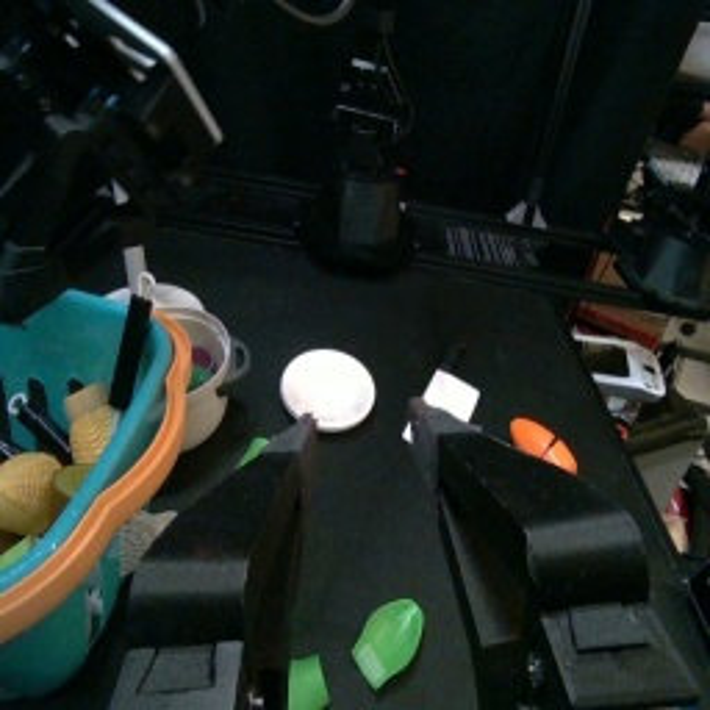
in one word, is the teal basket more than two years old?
unknown
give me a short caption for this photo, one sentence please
a black robot gripper reaches over a dark table with toy food pieces and a teal basket on it.
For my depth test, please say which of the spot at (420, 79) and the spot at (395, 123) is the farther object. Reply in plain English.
Between the spot at (420, 79) and the spot at (395, 123), the more distant from the lens is the spot at (420, 79).
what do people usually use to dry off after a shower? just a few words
a bath towel
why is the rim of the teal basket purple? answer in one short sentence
the basket's rim is actually orange, not purple.
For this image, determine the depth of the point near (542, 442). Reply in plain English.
The z-distance from the camera to the point near (542, 442) is 41.7cm.
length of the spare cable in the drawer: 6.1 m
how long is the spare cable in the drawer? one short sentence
the spare cable is 6.1 m long.
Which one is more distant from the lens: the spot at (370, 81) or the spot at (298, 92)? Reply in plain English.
From the camera's viewpoint, the farther of the spot at (370, 81) and the spot at (298, 92) is the spot at (298, 92).
